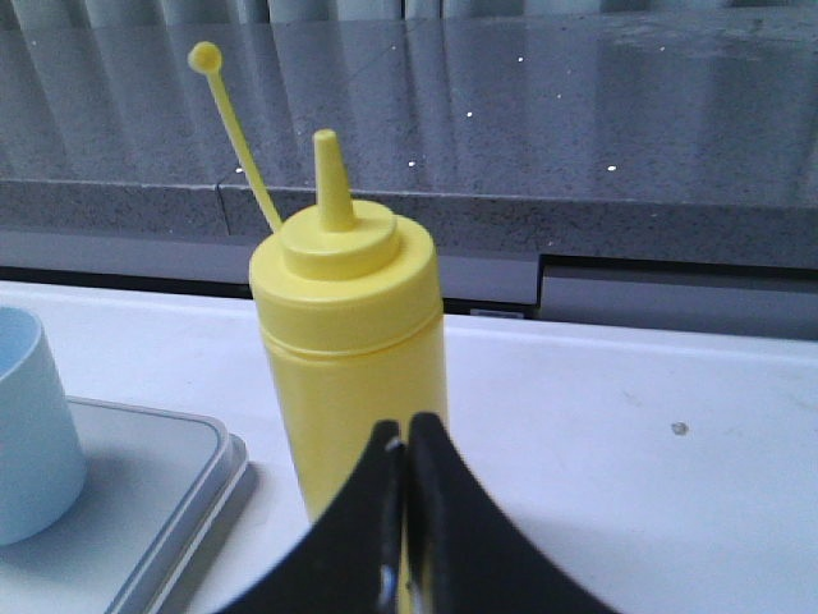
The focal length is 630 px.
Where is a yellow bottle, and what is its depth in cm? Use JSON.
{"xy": [345, 284], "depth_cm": 18.3}
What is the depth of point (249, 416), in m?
0.383
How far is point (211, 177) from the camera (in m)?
0.458
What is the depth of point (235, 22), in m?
1.033
